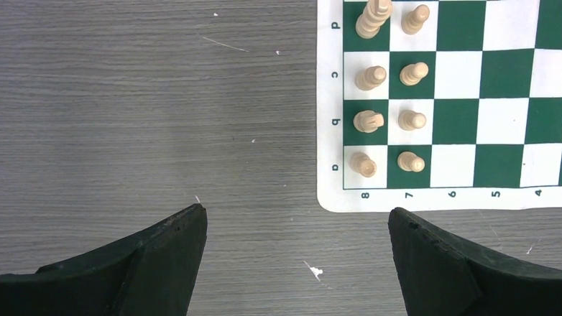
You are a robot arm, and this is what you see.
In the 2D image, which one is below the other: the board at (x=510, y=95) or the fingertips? the fingertips
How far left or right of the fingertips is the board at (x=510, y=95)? right 0.172 m
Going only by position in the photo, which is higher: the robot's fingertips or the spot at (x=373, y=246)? the robot's fingertips
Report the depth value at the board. 0.249 m
